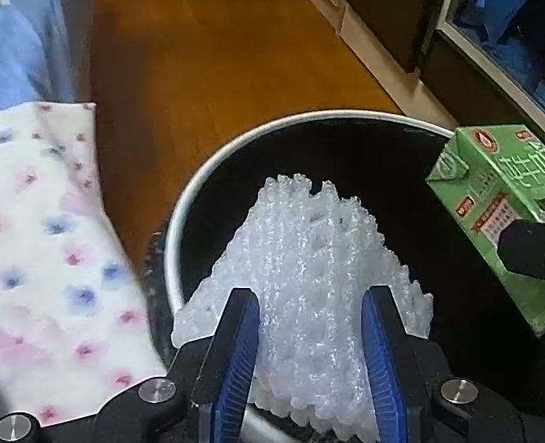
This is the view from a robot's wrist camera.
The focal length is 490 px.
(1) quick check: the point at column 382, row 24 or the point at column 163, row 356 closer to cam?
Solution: point at column 163, row 356
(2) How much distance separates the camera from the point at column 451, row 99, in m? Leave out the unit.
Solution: 1.042
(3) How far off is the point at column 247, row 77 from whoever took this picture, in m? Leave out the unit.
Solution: 1.337
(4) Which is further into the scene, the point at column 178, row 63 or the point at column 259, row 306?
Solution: point at column 178, row 63
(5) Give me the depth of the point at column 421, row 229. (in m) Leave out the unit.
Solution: 0.298
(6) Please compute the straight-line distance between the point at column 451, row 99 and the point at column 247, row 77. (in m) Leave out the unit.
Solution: 0.582
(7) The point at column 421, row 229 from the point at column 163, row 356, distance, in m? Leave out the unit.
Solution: 0.183
